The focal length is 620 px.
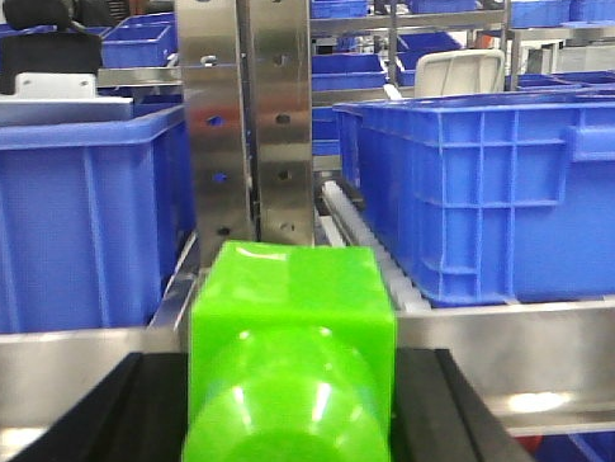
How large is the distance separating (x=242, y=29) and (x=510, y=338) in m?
0.315

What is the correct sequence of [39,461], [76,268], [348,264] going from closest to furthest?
[39,461] → [348,264] → [76,268]

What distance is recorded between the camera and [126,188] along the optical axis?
0.428 m

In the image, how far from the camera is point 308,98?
51.0 centimetres

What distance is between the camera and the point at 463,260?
50.8cm

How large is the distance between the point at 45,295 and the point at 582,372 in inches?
15.39

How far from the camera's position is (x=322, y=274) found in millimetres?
109

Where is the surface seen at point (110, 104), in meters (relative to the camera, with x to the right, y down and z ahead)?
(-0.164, -0.105, 0.513)

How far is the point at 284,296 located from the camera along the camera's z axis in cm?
9.9

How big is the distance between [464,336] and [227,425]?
396mm

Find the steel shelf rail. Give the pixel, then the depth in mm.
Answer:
(596, 357), 466 mm

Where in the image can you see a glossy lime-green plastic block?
(292, 319)

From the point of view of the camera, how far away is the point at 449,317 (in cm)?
45.0

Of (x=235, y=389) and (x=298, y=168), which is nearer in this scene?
(x=235, y=389)

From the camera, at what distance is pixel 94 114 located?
49.1cm

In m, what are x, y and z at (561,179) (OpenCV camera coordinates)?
(0.193, -0.040, 0.490)

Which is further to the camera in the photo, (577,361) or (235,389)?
(577,361)

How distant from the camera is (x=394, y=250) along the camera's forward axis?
62.9cm

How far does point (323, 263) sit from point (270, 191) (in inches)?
16.57
